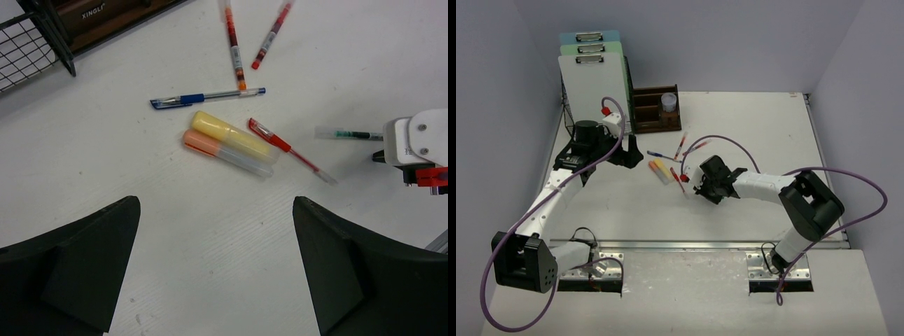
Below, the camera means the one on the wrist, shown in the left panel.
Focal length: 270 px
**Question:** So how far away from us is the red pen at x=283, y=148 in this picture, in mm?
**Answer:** 359

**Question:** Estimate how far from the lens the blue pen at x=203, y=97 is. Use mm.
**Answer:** 343

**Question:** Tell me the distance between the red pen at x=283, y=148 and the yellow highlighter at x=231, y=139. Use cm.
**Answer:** 7.4

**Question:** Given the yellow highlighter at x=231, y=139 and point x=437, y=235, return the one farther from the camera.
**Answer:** point x=437, y=235

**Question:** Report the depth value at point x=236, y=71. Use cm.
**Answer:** 35.8

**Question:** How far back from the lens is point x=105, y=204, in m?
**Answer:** 0.309

